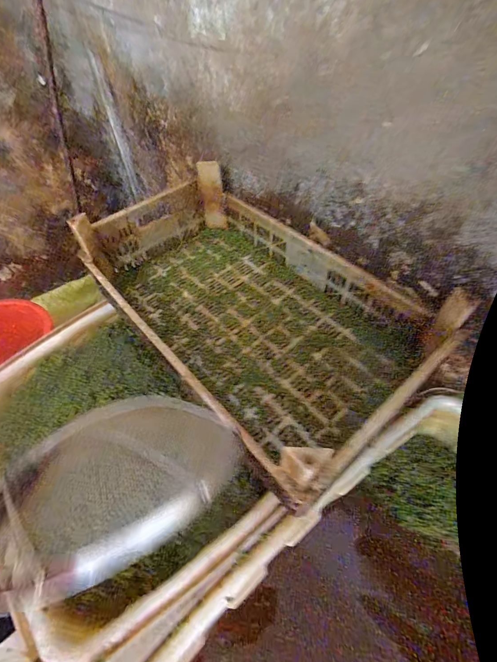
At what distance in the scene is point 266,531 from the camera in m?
0.49

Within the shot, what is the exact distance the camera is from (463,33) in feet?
1.23

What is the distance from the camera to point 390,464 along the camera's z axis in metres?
0.67

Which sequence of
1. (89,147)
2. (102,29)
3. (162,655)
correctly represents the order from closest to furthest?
(162,655) < (102,29) < (89,147)

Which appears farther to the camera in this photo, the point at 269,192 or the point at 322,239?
the point at 269,192

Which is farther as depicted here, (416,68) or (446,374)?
(446,374)

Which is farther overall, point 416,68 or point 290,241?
point 290,241

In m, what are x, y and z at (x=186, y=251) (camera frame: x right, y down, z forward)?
(-0.163, -0.209, 0.875)

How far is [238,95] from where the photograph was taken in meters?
0.69

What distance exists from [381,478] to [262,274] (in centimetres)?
51.8

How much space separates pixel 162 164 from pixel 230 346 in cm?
73.9

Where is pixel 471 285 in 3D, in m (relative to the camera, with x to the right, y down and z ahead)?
(0.335, -0.068, 0.500)

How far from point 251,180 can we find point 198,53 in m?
0.26

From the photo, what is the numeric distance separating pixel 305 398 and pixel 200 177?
0.60m

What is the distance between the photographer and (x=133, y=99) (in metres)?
0.98

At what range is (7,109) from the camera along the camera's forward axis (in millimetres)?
987

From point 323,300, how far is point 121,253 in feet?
1.59

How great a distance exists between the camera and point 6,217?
115.0 centimetres

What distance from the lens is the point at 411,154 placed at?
0.49 m

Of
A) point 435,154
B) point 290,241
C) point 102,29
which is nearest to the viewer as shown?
point 435,154

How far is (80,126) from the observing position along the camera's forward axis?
1.24 m

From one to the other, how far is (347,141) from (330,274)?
250 mm

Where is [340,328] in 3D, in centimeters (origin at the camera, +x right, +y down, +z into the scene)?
(19.3, -0.4, 69.7)
